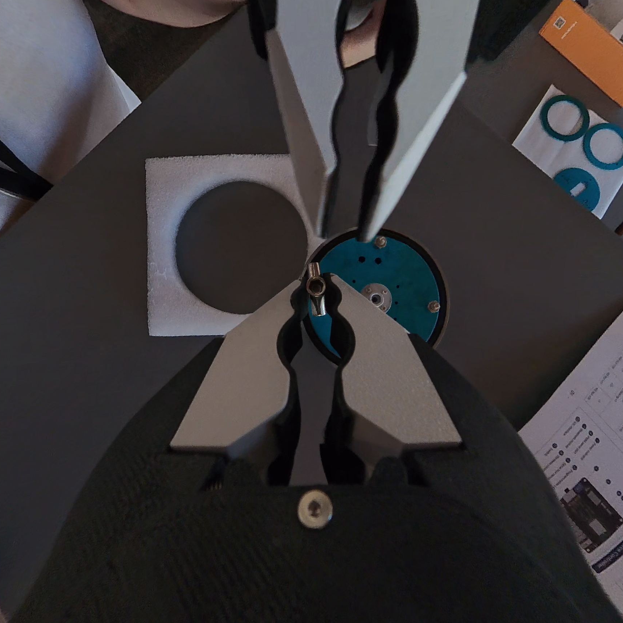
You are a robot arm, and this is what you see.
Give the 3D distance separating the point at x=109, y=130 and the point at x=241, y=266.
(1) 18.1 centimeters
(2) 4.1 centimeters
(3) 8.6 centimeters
1
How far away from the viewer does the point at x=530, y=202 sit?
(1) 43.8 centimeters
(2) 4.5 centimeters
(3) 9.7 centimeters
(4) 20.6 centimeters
4
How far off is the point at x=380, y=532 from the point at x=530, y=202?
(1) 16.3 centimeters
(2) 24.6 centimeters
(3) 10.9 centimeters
2
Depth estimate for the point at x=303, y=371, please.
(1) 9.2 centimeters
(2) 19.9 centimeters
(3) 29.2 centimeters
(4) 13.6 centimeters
2
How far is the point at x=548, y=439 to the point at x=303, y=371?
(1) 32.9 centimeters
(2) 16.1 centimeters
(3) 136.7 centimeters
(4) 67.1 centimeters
2
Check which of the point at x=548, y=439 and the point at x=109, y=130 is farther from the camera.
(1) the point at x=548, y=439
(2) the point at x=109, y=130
2
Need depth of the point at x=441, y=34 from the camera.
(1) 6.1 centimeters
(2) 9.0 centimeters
2
